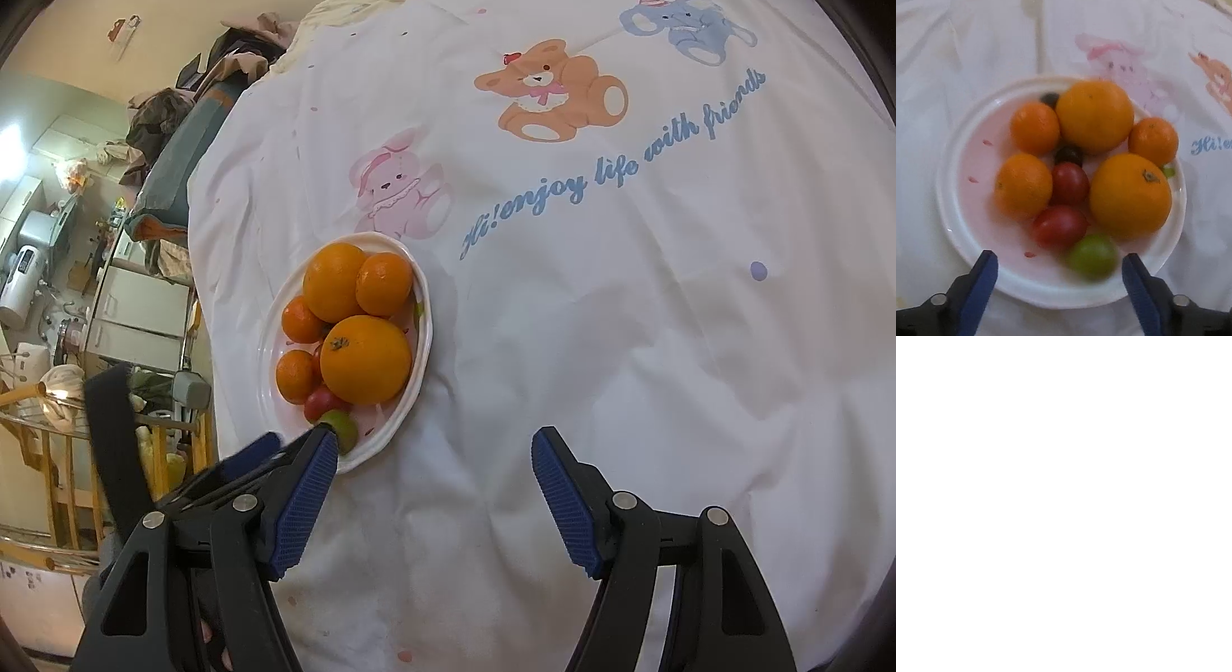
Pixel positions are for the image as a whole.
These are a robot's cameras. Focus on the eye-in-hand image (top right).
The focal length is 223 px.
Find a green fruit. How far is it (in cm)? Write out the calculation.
Position in the image: (1092, 259)
Opposite edges: (1078, 275), (1112, 241)
Size in pixels = √((1112 − 1078)² + (275 − 241)²) = 48 px
Real size ≈ 3.3 cm
Distance from the camera = focal length × real size ÷ size in pixels = 223 × 3.3 ÷ 48 = 15.3 cm
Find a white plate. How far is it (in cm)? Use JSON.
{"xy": [957, 191], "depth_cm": 14.9}
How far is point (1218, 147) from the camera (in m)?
0.184
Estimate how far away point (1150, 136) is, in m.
0.156
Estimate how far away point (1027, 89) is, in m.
0.183
